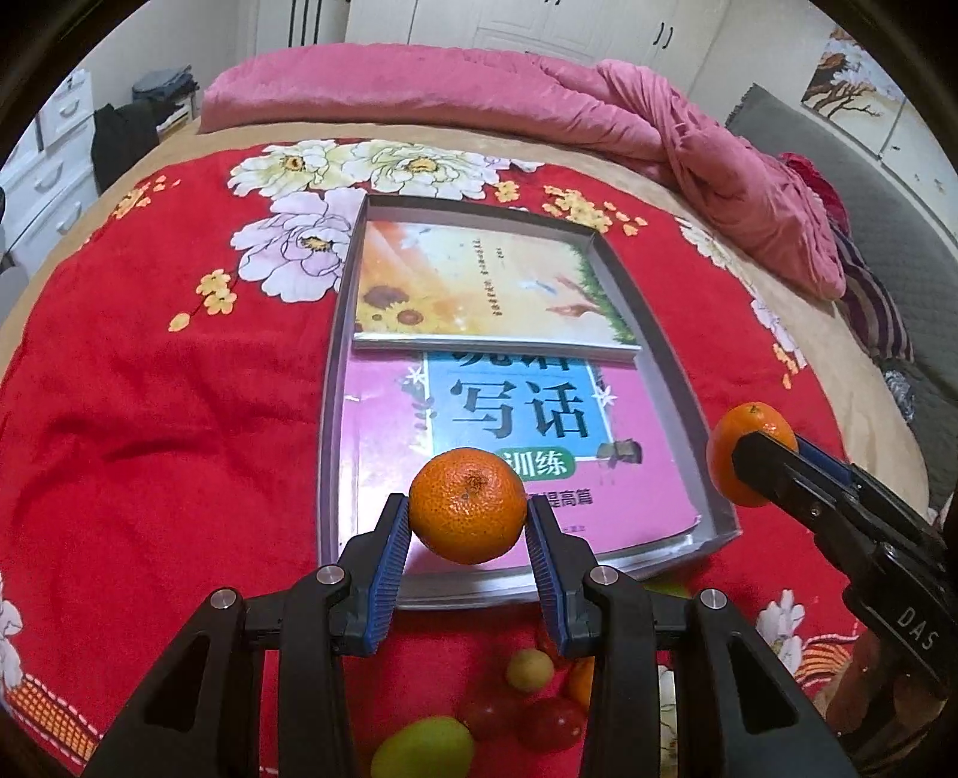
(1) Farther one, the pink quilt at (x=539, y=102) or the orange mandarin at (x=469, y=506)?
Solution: pink quilt
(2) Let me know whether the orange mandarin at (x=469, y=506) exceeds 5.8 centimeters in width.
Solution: no
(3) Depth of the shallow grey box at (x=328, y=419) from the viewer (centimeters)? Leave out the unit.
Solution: 16.4
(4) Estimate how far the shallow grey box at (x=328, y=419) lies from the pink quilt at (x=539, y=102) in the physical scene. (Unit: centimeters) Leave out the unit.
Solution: 67.7
